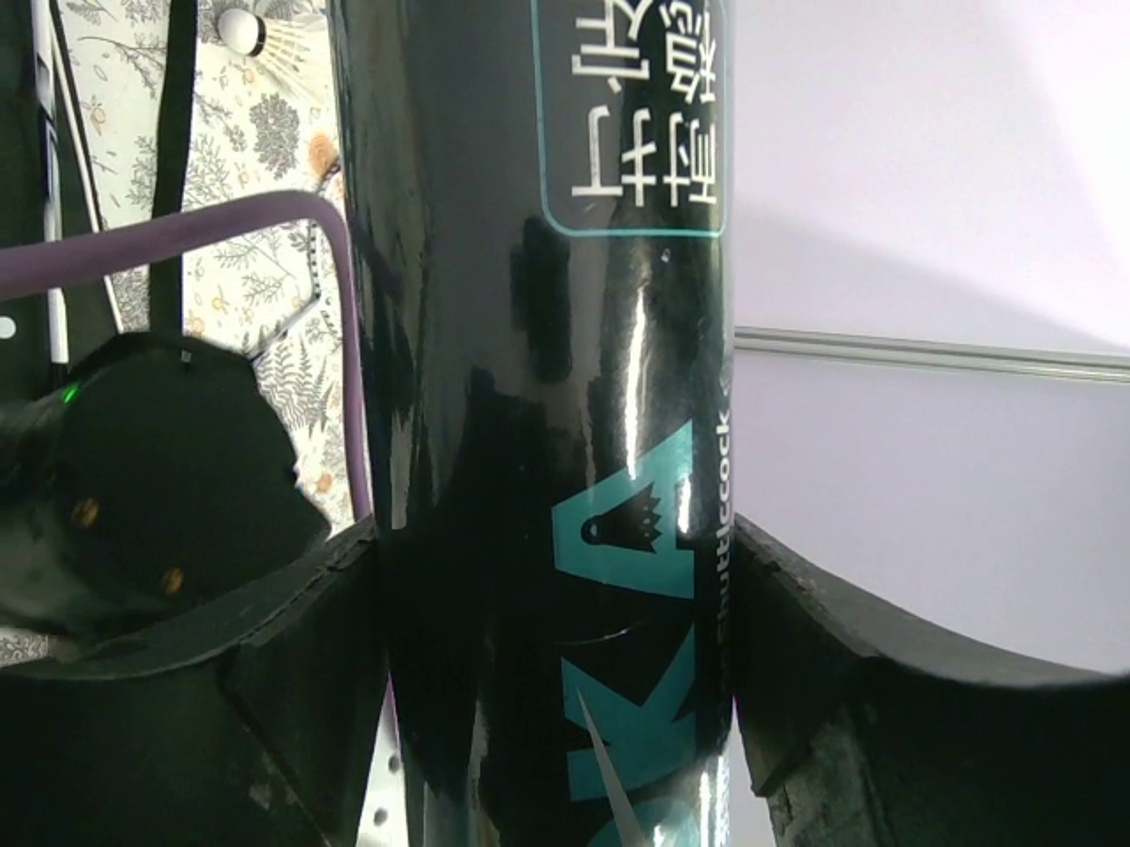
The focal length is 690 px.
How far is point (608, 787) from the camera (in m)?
0.106
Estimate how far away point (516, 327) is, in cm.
9.4
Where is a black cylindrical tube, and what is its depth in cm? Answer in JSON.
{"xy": [535, 145], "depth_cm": 9.0}
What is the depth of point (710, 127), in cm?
10.2
